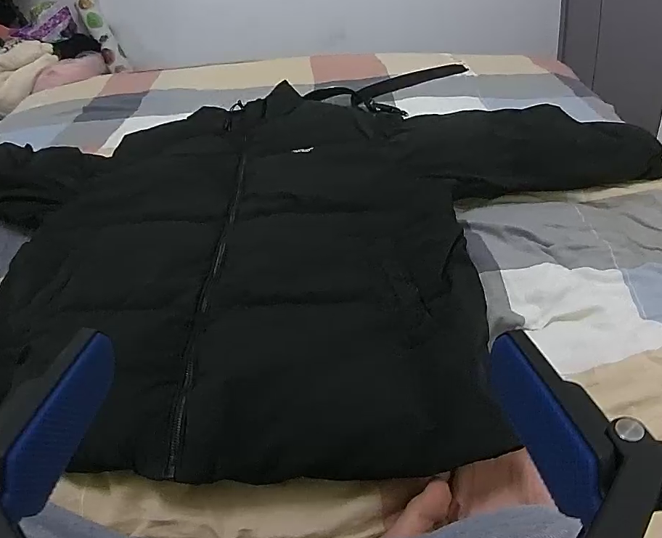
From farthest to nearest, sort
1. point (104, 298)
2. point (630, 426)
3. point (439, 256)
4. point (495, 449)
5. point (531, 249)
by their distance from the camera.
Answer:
1. point (531, 249)
2. point (439, 256)
3. point (104, 298)
4. point (495, 449)
5. point (630, 426)

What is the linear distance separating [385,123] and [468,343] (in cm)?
44.1

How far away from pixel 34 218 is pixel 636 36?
5.937 feet

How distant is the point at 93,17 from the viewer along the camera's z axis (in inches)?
69.13

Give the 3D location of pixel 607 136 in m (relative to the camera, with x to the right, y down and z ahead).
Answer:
(0.463, -0.200, 0.608)

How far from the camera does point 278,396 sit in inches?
12.35

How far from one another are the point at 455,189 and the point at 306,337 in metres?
0.334

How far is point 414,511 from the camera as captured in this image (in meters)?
0.298

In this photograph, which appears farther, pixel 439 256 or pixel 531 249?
pixel 531 249

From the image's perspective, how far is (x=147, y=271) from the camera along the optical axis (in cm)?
40.0

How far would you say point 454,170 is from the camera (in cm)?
59.4

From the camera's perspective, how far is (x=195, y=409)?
30.5cm

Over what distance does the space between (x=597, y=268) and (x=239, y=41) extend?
6.528 feet

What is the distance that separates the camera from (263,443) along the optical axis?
296 mm

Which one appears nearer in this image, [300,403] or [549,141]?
[300,403]

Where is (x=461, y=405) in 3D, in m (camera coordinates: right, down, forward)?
(0.093, 0.100, 0.301)

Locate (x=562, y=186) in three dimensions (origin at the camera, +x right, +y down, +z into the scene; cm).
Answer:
(34.8, -11.2, 59.4)

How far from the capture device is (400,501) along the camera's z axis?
31.2cm

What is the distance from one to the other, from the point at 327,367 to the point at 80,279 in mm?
256

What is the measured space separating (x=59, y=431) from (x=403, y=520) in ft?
0.942

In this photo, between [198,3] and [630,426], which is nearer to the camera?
[630,426]

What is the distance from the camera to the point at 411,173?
23.05 inches

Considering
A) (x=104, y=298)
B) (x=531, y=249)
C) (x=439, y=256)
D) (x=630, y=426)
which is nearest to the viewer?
(x=630, y=426)
